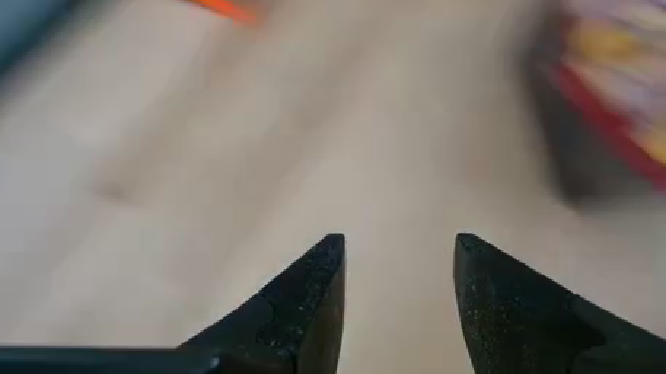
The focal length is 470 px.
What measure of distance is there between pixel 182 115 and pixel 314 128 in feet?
0.355

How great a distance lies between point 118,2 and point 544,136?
40.3 centimetres

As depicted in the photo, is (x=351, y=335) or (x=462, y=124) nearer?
(x=351, y=335)

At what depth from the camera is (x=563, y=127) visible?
16.38 inches

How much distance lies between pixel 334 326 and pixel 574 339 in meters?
0.043

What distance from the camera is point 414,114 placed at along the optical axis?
41.0 cm

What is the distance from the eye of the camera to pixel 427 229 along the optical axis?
1.218 ft

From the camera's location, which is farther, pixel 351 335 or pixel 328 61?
pixel 328 61

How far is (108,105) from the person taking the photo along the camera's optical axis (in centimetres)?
38.9

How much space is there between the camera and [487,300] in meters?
0.084

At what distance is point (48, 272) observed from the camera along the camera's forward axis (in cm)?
33.9

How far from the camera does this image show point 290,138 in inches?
15.41

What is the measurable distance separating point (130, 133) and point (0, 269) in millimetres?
130

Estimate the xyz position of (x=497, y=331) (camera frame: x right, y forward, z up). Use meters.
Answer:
(0.028, 0.079, -0.024)

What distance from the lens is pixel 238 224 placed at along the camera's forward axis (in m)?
0.362

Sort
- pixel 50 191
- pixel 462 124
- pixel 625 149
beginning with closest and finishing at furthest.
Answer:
pixel 625 149 → pixel 50 191 → pixel 462 124

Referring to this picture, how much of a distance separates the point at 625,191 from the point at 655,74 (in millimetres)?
119

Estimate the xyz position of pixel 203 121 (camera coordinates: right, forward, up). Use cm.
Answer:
(-10.6, 39.1, 5.4)

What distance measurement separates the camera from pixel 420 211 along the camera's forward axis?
1.234 ft

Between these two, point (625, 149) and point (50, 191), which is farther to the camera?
point (50, 191)

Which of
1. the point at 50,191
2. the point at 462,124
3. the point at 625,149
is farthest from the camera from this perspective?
the point at 462,124

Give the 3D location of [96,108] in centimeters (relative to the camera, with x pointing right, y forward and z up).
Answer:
(-19.1, 38.8, 6.4)

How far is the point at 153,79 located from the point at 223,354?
0.405 meters
